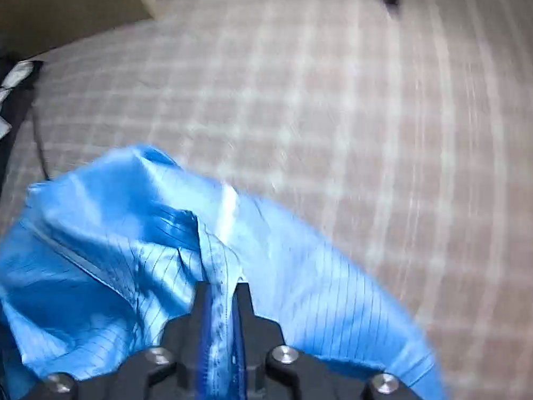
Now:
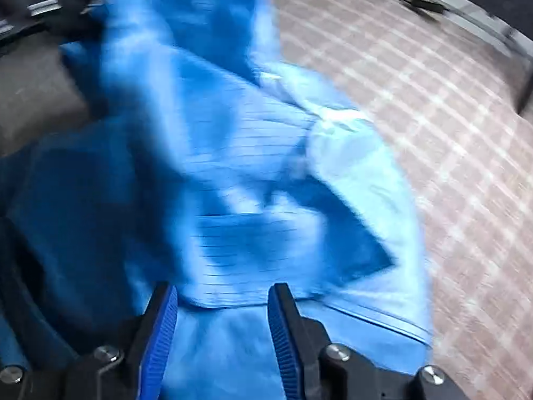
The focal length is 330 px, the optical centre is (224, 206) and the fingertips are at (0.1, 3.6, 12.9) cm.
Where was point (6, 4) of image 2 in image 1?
out of view
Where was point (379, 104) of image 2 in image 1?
[246, 111]
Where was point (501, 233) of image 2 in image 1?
[437, 166]
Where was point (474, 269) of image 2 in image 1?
[423, 222]
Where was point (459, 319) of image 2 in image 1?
[430, 283]
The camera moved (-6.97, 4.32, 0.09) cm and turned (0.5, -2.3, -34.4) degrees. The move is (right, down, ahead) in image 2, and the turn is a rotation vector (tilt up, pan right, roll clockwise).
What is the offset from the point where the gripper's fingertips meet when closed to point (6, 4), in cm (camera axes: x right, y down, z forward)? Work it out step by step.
Same point in image 1: out of view, so can't triangulate
Estimated depth ≈ 12.2 cm
Right of the camera ≈ -11.6 cm
Down from the camera ≈ -10.8 cm
From the fingertips = (right, down, depth) - fingertips = (-11.6, -10.8, 12.2) - (0.1, 3.6, 12.9) = (-11.7, -14.4, -0.7) cm
Would the fingertips close on that exact spot? no
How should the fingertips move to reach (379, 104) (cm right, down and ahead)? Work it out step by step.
Same point in image 1: (246, 111)
Lens distortion: too large to triangulate
Estimated depth ≈ 26.6 cm
Right of the camera ≈ 14.1 cm
Down from the camera ≈ -9.2 cm
From the fingertips = (right, down, depth) - fingertips = (14.1, -9.2, 26.6) - (0.1, 3.6, 12.9) = (14.0, -12.8, 13.7) cm
Would the fingertips close on that exact spot? no
